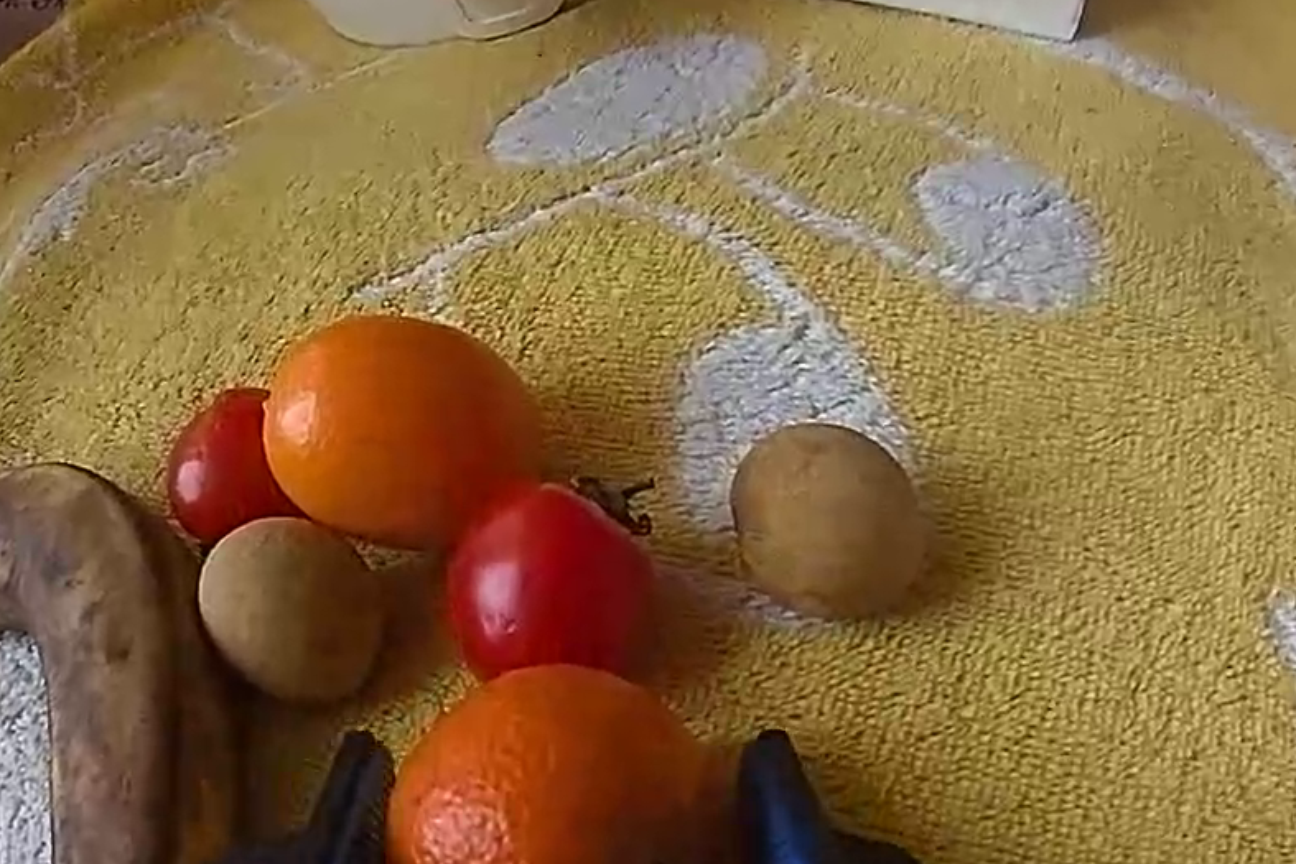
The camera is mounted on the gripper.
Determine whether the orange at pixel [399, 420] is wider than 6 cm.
no
